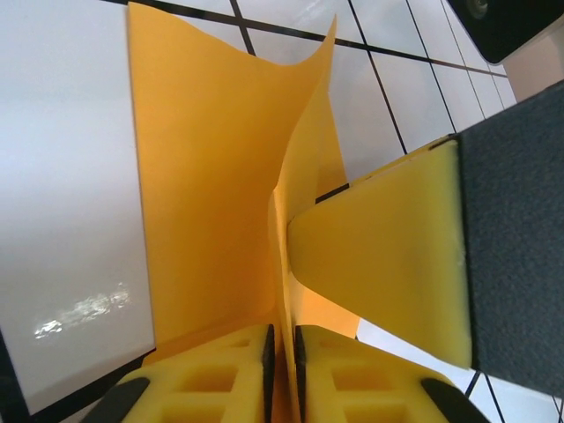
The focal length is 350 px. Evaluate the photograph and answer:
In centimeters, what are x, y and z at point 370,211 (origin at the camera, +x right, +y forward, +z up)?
(1.6, 6.3, 0.0)

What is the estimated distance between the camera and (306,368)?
6.7cm

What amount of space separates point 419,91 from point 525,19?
14.5 cm

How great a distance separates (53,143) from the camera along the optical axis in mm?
82

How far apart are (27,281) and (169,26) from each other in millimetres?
87

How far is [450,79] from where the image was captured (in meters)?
0.304

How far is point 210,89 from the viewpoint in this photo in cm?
11.7

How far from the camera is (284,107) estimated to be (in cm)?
14.0

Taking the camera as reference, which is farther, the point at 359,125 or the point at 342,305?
the point at 359,125

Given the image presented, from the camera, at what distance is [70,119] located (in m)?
0.086

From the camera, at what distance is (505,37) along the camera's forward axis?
113 millimetres

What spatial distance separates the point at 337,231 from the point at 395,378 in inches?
1.14

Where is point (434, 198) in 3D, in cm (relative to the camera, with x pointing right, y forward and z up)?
(2.4, 5.5, 0.2)

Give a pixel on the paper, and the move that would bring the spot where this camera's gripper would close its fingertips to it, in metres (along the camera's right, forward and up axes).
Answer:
(204,176), offset (-0.025, 0.014, 0.046)

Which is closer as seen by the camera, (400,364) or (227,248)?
(400,364)

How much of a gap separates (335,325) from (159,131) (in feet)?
0.291

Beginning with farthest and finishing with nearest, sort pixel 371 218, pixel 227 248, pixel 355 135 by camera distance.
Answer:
pixel 355 135 > pixel 227 248 > pixel 371 218

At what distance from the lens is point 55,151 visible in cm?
8.2
